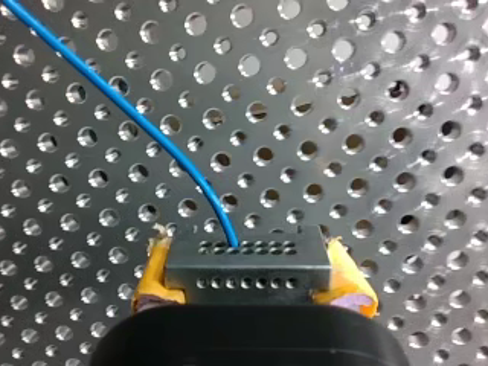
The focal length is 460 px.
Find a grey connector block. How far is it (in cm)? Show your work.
Pixel: (270, 270)
Edges: (166, 268), (329, 264)
Apparent size = √((329 - 166)² + (268 - 264)²) = 163 px
Physical size ≈ 4.0 cm
Depth = focal length · physical size / apparent size = 460 · 4.0 / 163 = 11.3 cm
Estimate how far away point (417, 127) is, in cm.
19.9
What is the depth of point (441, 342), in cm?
22.5
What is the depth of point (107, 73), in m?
0.206
